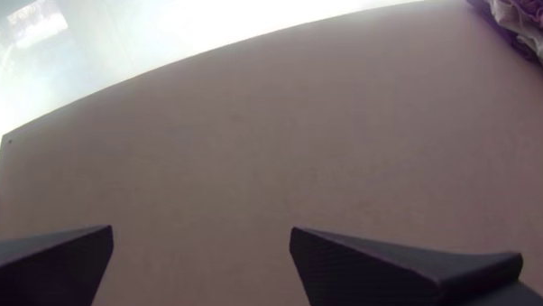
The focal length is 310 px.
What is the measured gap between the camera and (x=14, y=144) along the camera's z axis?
0.352 m

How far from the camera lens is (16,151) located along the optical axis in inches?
13.51

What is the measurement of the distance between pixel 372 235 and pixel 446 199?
97 millimetres

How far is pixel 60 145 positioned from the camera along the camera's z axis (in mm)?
346

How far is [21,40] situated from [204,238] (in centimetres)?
49.0

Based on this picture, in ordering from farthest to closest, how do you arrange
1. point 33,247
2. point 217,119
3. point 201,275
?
point 217,119 > point 201,275 > point 33,247

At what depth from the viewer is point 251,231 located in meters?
0.276

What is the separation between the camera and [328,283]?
0.281ft

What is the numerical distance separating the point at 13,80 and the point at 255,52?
1.522ft

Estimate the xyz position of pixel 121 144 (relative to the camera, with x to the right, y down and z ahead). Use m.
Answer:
(-0.179, -0.010, 0.342)

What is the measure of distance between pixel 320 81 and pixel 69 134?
0.344m

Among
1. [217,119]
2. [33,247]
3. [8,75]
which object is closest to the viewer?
[33,247]

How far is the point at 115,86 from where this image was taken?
0.410 m

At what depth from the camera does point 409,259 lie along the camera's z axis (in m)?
0.063

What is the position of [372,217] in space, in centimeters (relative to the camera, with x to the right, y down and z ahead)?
(9.7, 5.9, 28.1)

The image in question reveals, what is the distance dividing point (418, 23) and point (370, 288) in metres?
0.561

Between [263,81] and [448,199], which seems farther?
[263,81]

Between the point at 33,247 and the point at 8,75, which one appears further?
the point at 8,75

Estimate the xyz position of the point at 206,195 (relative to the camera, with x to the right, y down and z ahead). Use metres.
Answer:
(-0.064, 0.042, 0.299)

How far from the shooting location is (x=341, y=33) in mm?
463

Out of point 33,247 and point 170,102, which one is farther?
point 170,102

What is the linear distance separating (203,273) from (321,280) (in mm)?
190

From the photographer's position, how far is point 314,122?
35.3cm
